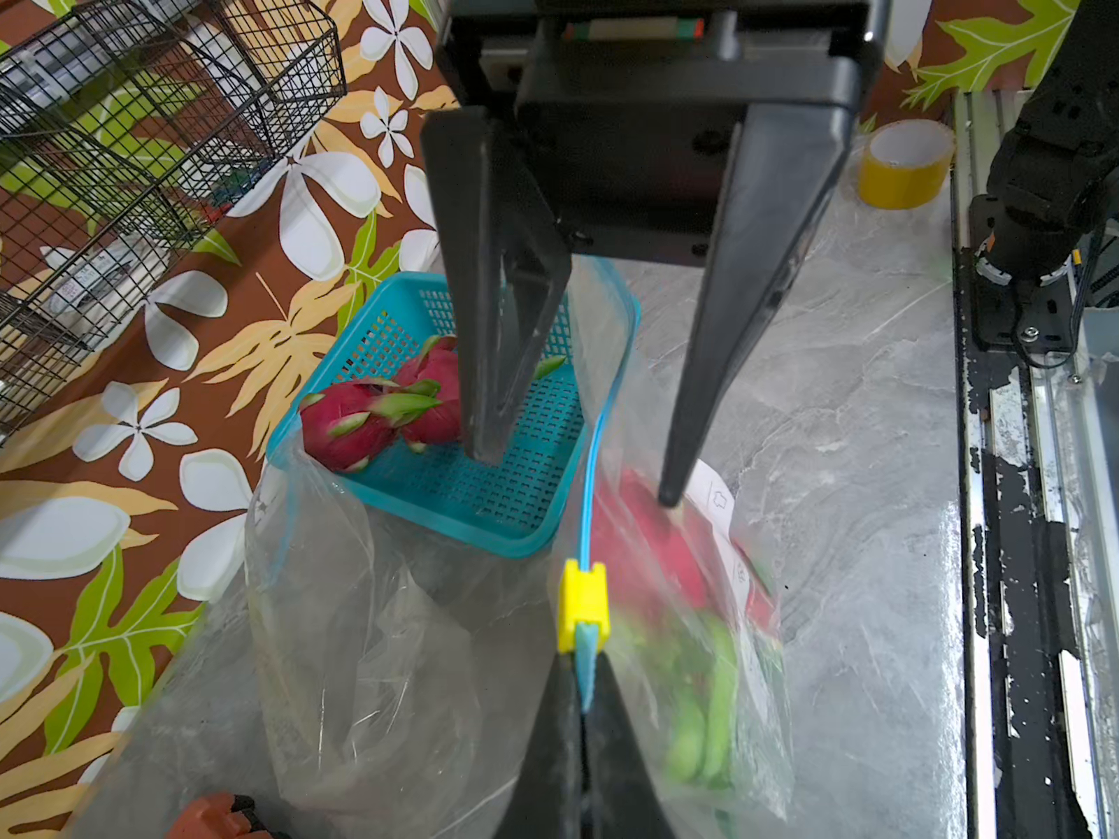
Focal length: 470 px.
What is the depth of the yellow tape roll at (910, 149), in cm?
53.9
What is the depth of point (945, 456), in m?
0.41
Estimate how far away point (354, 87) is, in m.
0.65
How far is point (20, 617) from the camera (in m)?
0.43
